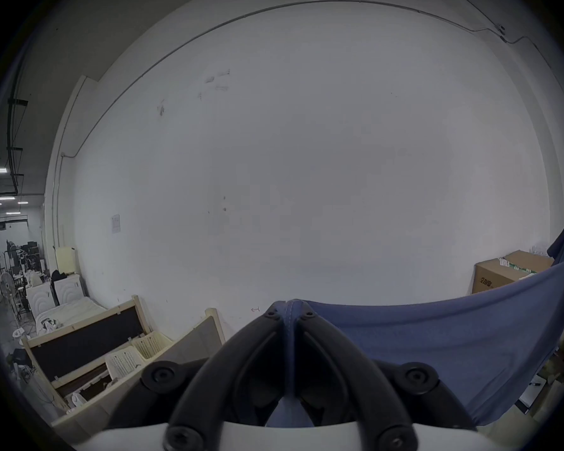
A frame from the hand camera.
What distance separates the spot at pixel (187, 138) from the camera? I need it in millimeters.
941
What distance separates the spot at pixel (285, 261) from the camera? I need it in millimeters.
827
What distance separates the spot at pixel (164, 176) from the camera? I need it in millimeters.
1002
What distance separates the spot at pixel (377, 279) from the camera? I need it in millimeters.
720
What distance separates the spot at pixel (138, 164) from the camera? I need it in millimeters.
1087
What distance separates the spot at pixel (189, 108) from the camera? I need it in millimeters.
937
